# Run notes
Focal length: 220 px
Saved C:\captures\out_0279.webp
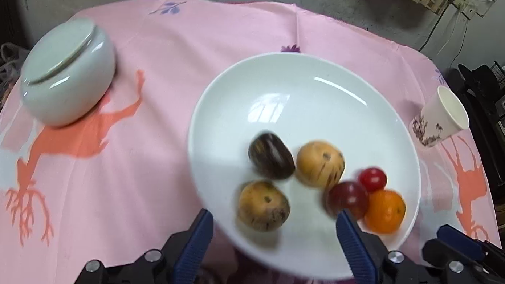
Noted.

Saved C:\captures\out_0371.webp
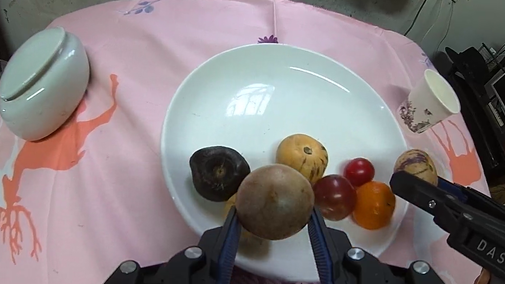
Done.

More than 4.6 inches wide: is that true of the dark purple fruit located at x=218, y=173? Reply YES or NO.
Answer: NO
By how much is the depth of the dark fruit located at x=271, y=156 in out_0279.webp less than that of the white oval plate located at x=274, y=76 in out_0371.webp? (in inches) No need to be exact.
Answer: 3 inches
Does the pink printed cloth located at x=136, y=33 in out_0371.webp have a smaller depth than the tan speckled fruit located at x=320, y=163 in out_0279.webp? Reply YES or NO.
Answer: NO
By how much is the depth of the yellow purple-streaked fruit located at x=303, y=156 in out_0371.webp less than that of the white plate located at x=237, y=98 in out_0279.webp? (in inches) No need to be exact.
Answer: 2 inches
